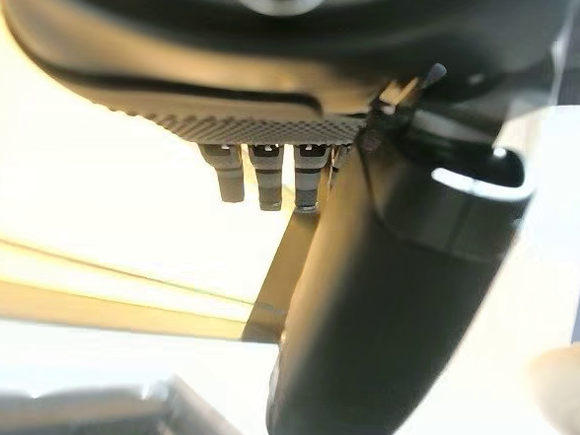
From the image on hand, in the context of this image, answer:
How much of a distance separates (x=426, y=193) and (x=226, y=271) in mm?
676

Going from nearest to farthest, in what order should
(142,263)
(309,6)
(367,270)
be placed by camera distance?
(309,6), (367,270), (142,263)

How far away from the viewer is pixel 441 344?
6.3 centimetres

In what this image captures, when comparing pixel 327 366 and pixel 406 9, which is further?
pixel 327 366

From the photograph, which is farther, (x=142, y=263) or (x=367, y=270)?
(x=142, y=263)

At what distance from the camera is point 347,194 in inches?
2.41

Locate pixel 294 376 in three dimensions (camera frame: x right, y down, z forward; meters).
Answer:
(0.001, 0.042, 0.079)

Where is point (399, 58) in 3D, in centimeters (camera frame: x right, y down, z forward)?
(1.7, -2.4, 4.6)

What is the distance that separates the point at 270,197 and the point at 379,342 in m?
0.108

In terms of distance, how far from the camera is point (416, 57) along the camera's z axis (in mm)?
46

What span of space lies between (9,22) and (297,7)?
4.3cm

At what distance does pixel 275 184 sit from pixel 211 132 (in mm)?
77

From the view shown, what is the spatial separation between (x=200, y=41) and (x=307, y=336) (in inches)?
2.50

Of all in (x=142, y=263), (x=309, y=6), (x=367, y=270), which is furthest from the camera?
(x=142, y=263)

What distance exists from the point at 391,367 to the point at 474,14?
67 mm

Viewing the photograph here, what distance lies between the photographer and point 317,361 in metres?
0.072

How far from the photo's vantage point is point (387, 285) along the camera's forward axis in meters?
0.060

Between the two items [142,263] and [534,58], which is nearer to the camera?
[534,58]

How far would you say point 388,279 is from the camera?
0.193ft

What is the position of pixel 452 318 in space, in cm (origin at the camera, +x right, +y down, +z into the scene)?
(3.3, 2.1, 6.0)

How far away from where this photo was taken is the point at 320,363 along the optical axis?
7.2 centimetres

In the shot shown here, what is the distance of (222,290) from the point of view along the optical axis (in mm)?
696

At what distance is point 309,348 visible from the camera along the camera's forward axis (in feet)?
0.238
